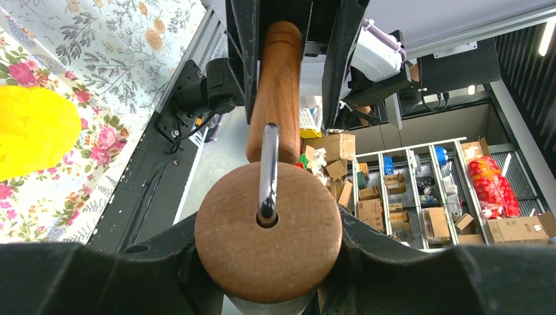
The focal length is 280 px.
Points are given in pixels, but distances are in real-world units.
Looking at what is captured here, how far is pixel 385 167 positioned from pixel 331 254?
4.331m

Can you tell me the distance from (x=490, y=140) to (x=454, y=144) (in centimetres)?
53.5

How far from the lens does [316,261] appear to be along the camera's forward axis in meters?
0.071

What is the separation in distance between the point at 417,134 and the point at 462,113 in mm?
672

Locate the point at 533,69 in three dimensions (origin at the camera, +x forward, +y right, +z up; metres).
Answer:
(3.310, 3.012, 1.073)

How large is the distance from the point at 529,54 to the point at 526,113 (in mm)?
737

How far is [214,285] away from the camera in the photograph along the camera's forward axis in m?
0.092

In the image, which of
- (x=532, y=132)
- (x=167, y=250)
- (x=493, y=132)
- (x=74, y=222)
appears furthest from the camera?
(x=493, y=132)

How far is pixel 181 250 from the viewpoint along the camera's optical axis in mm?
69

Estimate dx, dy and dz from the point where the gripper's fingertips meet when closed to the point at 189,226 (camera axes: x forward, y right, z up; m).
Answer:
(-0.059, -0.027, -0.002)

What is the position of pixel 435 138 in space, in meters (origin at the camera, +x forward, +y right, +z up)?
(4.162, 2.312, 0.321)

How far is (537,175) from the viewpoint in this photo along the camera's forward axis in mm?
3310

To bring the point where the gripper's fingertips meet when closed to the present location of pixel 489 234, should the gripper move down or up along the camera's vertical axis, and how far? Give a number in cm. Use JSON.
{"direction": "down", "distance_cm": 79.8}

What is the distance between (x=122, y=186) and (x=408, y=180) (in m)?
4.012

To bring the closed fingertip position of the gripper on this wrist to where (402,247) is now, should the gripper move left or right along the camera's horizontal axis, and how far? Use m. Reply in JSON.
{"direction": "right", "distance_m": 0.034}

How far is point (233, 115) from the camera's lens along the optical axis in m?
0.729

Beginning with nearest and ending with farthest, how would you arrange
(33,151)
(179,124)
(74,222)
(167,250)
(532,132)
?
(167,250), (33,151), (74,222), (179,124), (532,132)

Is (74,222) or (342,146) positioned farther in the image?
(342,146)

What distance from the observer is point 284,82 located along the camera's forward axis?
0.508 ft

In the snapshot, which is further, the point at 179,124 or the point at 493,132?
the point at 493,132

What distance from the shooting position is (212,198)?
82 millimetres

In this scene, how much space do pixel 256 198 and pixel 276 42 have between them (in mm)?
130

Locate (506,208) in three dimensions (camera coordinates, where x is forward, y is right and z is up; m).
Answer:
(3.191, 2.600, -0.548)

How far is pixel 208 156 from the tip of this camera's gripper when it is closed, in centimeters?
48.2

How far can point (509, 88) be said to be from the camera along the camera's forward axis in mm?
3836

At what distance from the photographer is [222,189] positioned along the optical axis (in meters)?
0.083

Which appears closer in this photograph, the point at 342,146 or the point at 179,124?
the point at 179,124
